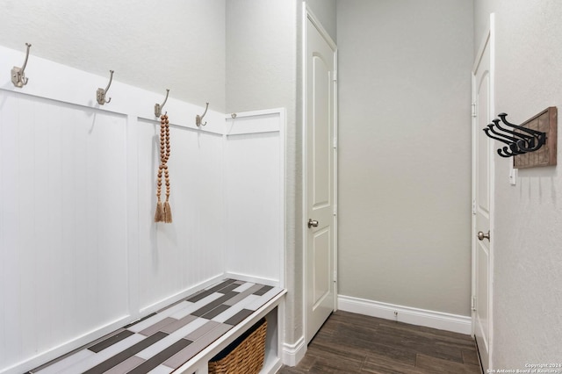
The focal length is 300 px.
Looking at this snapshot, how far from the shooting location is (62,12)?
1201mm

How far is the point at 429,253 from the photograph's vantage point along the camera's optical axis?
96.2 inches

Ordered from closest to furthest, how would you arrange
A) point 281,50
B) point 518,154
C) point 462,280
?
1. point 518,154
2. point 281,50
3. point 462,280

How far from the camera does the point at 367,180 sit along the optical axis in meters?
2.64

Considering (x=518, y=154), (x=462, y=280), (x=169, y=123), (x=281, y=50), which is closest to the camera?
(x=518, y=154)

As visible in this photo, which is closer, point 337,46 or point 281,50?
point 281,50

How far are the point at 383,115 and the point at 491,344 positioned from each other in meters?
1.79

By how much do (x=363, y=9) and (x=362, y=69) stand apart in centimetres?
54

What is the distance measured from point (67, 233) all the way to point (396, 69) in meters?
2.56

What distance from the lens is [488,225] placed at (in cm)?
170

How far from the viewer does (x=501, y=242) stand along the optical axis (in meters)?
1.33

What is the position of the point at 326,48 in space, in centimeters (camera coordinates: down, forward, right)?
(-116, 248, 38)

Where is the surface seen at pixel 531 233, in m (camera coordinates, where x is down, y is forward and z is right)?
(0.14, 0.92, 0.78)

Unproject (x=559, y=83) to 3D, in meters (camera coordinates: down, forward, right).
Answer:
(-0.25, 0.71, 0.67)

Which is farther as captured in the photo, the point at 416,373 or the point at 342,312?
the point at 342,312

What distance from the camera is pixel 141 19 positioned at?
1.51 metres

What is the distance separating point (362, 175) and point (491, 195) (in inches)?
46.3

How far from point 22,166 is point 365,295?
8.38 feet

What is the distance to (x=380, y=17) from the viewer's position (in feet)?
8.44

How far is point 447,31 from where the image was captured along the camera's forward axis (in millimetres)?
2350

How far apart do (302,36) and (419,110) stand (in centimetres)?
116

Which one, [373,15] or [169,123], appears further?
[373,15]

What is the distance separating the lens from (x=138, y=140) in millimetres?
1478
